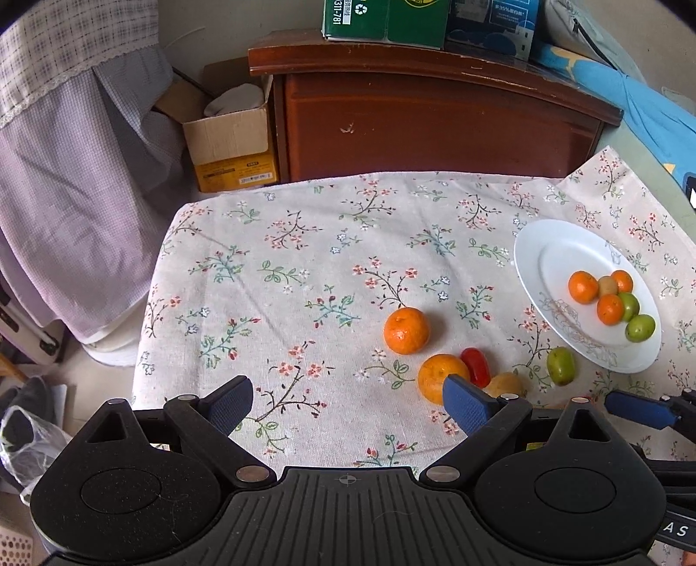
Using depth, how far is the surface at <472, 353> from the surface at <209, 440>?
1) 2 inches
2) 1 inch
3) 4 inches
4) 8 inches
4
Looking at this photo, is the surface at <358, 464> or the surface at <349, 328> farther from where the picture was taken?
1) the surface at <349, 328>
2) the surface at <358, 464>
1
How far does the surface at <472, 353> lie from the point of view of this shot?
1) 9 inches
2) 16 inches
1
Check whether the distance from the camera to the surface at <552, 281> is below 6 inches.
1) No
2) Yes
1
